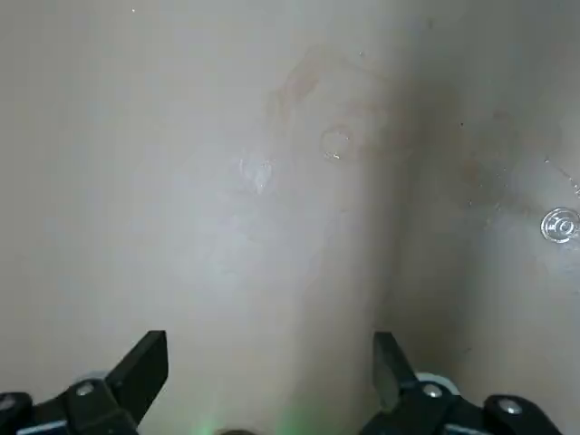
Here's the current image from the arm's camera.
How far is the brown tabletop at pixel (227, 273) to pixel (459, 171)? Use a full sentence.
distance from the brown tabletop at pixel (227, 273) to pixel (459, 171) is roughly 426 millimetres

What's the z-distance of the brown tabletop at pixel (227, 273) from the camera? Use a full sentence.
The brown tabletop at pixel (227, 273) appears at a camera distance of 628 millimetres.

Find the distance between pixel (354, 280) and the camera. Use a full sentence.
Pixel (354, 280) has a depth from the camera of 617 millimetres.

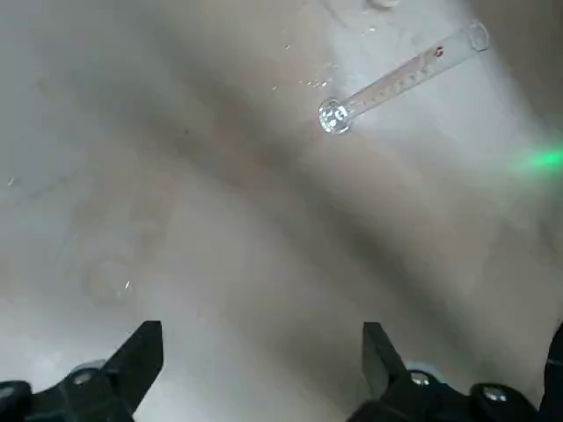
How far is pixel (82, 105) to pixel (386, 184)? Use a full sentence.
distance from pixel (82, 105) to pixel (386, 184) is roughly 455 millimetres

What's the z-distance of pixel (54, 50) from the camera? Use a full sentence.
Pixel (54, 50) appears at a camera distance of 375 millimetres.

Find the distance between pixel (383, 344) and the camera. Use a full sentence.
Pixel (383, 344) has a depth from the camera of 119 millimetres.

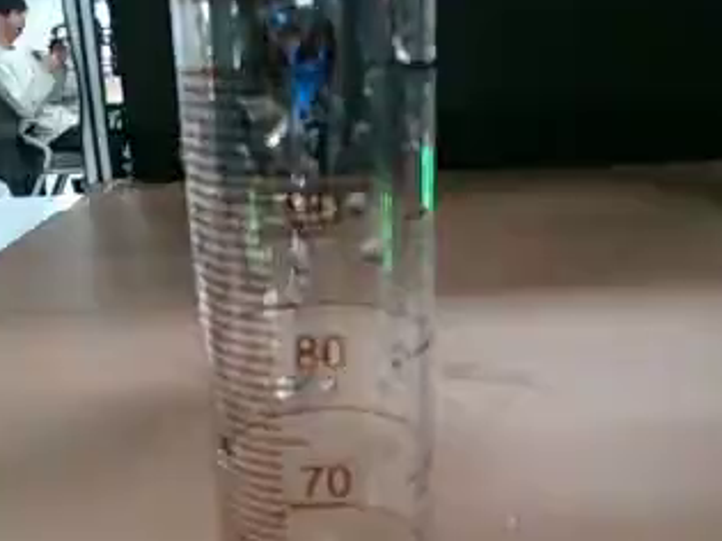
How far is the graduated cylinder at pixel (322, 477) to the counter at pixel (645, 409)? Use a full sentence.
distance from the graduated cylinder at pixel (322, 477) to the counter at pixel (645, 409) is roughly 468 millimetres

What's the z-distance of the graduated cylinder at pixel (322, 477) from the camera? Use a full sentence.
The graduated cylinder at pixel (322, 477) appears at a camera distance of 112 millimetres.

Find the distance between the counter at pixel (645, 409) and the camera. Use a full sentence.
The counter at pixel (645, 409) has a depth from the camera of 540 millimetres.

